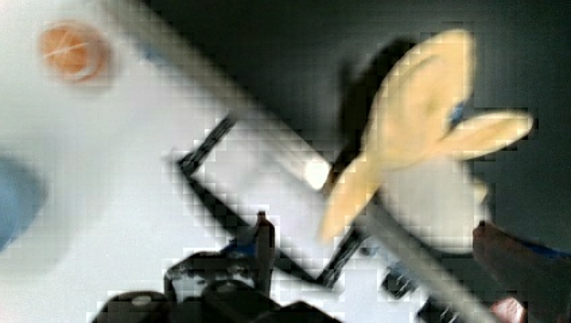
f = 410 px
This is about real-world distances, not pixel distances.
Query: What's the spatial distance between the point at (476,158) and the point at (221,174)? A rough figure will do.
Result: 26cm
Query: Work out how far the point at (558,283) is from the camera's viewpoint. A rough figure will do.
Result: 12cm
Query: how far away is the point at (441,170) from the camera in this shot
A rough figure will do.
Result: 40cm
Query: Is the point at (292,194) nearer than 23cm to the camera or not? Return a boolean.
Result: false
